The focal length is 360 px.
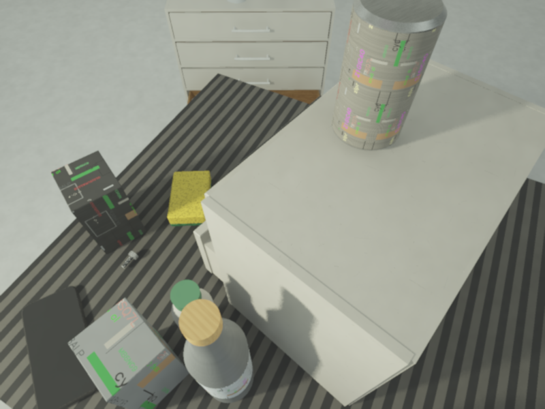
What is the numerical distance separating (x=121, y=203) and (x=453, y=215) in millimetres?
407

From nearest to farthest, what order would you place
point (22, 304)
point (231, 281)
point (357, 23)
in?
point (357, 23) < point (231, 281) < point (22, 304)

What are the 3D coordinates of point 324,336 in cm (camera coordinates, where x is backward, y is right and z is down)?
(-31.4, 4.5, 11.4)

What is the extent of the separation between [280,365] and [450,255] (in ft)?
0.909

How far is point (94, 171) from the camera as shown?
1.606 ft

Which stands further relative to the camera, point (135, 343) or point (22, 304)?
point (22, 304)

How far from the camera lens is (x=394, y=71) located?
266mm

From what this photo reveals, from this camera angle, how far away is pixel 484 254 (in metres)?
0.551

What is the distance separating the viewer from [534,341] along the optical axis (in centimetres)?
47.9

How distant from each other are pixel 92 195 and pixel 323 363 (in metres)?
0.346

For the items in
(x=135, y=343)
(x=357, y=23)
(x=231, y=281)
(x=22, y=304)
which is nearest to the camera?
(x=357, y=23)

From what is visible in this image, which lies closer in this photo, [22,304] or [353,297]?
[353,297]

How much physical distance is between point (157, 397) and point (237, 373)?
155 millimetres

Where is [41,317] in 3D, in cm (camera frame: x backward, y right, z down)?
(-48.7, -30.9, 15.2)

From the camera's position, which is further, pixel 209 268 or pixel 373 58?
pixel 209 268

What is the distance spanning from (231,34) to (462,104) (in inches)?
54.83

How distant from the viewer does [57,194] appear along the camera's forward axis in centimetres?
177.1

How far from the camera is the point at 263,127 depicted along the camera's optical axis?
706 mm

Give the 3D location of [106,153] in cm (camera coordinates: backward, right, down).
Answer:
(-192.3, -87.8, -26.9)

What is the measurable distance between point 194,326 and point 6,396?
1.159 feet

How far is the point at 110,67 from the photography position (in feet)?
7.694

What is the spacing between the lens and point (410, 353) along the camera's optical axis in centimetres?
23.8

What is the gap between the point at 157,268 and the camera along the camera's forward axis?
53.7 centimetres
